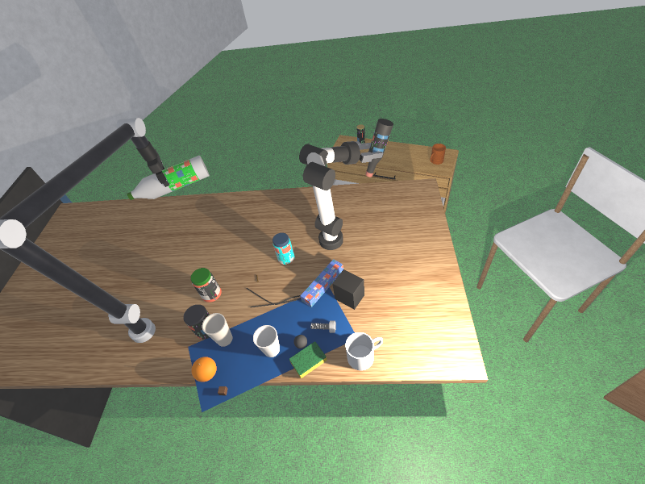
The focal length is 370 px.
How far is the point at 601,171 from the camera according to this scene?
164.7cm

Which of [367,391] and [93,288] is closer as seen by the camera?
[93,288]

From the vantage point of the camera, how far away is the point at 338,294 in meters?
1.234

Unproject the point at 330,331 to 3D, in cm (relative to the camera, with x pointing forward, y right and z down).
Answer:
(117.9, 2.4, 28.4)

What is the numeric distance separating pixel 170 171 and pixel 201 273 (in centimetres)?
44.5

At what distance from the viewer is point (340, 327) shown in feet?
3.964

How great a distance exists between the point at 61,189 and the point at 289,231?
0.784 m

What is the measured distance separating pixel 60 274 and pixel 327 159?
2.840 ft

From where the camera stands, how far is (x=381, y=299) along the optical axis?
1259 mm

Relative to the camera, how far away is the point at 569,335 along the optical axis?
1990 mm

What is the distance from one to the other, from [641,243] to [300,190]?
1492 mm

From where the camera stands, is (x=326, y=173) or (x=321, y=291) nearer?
(x=326, y=173)

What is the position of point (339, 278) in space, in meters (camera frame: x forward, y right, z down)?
(1.213, 0.054, 0.120)

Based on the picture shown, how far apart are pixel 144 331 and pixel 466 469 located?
1.490 m

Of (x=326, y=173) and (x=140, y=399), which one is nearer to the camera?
(x=326, y=173)

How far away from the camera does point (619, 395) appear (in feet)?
5.548

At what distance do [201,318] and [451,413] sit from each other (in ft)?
4.396

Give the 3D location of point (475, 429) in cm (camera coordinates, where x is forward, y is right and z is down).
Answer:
(175.3, 72.3, 88.8)

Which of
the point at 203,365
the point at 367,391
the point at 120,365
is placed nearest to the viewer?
the point at 203,365

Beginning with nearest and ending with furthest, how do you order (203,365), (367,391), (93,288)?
(93,288), (203,365), (367,391)

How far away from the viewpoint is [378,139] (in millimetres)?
1400

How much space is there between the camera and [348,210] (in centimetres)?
154.8

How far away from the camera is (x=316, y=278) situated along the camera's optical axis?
1.298 m
